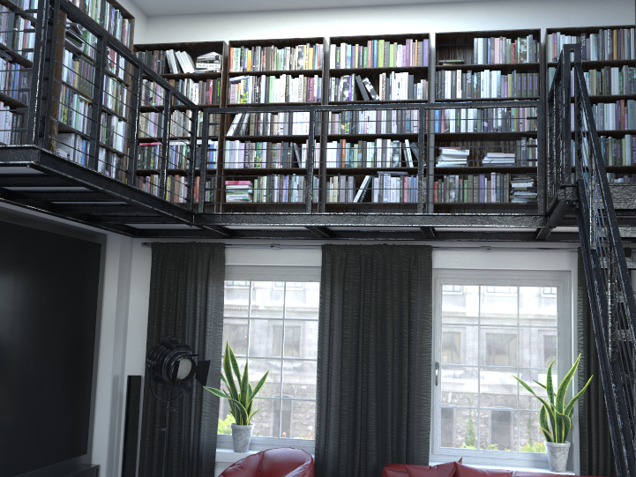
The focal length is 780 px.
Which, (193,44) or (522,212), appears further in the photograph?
(193,44)

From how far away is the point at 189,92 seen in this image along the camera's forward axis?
271 inches

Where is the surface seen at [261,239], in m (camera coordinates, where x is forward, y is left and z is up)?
(6.88, 0.49, -0.01)

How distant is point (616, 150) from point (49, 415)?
4.84 m

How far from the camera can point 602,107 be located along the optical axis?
6149 mm

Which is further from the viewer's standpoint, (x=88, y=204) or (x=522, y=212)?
(x=522, y=212)

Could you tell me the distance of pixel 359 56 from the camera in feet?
21.7

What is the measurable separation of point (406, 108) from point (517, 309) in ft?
6.48

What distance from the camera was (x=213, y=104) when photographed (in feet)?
22.3

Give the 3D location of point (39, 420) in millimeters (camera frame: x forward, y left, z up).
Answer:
(5869, 2068, -1348)

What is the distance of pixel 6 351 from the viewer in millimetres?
5455

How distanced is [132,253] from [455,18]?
355 cm

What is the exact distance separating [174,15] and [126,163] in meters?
1.51

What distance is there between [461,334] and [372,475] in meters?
1.37

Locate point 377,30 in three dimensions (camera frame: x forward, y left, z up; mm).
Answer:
(6885, -532, 1844)

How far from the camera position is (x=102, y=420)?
22.0ft

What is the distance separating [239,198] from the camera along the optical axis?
6.68 meters

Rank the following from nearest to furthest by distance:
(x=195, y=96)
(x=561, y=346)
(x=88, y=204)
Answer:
1. (x=88, y=204)
2. (x=561, y=346)
3. (x=195, y=96)

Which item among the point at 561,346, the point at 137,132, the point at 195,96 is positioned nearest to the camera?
the point at 137,132

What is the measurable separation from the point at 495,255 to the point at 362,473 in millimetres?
2090

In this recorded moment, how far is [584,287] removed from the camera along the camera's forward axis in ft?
20.2

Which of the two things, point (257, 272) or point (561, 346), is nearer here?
point (561, 346)

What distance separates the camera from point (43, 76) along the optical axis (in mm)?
4014
